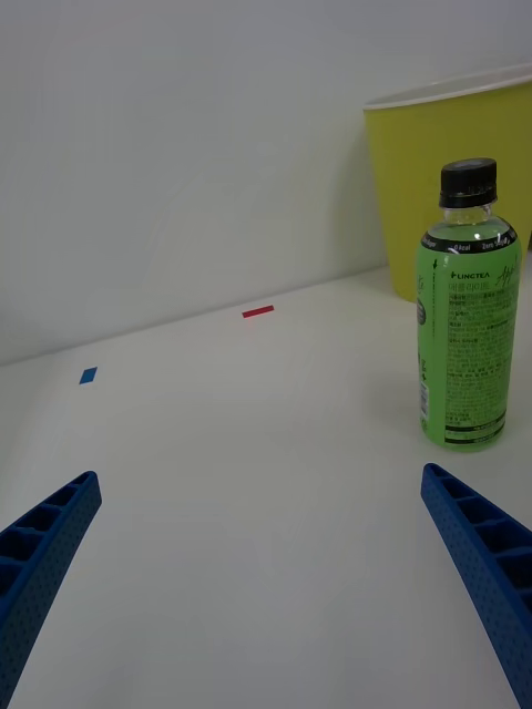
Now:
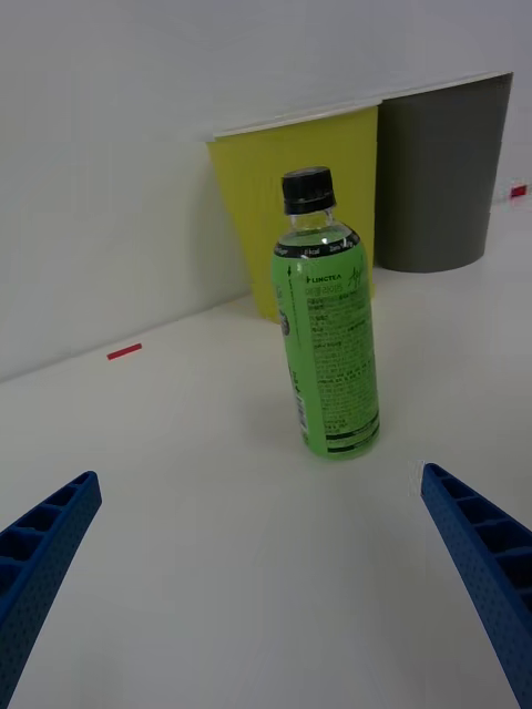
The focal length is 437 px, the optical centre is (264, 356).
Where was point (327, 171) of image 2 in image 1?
[493, 164]
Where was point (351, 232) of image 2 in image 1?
[509, 228]
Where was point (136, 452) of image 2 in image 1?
[262, 407]
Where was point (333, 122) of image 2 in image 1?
[508, 93]
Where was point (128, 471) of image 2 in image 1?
[253, 423]
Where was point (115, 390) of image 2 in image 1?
[248, 347]
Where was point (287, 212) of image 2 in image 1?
[442, 204]
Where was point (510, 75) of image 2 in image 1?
out of view
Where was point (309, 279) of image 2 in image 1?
[455, 275]
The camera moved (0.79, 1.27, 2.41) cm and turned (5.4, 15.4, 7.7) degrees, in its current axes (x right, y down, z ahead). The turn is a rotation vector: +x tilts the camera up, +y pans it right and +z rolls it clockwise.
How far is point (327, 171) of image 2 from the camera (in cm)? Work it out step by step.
In image 1: (493, 164)
Lens distortion: small
Without the rotation = (493, 164) rotated by (-5.4, -15.4, -7.7) degrees = (333, 207)
Shift in y = 207 − 171 = 36 px
Pixels from centre = 207 − 356 = -149 px
Depth = (focal length × move down − pixels from centre × move ahead) ÷ shift = (437 × 1.27 − (-149) × 2.41) ÷ 36 = (554.99 − (-359.09)) ÷ 36 = 914.08 ÷ 36 = 25.4 cm
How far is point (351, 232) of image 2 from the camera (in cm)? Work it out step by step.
In image 1: (509, 228)
Lens distortion: small
Without the rotation = (509, 228) rotated by (-5.4, -15.4, -7.7) degrees = (355, 261)
Shift in y = 261 − 232 = 29 px
Pixels from centre = 261 − 356 = -95 px
Depth = (focal length × move down − pixels from centre × move ahead) ÷ shift = (437 × 1.27 − (-95) × 2.41) ÷ 29 = (554.99 − (-228.95)) ÷ 29 = 783.94 ÷ 29 = 27.0 cm
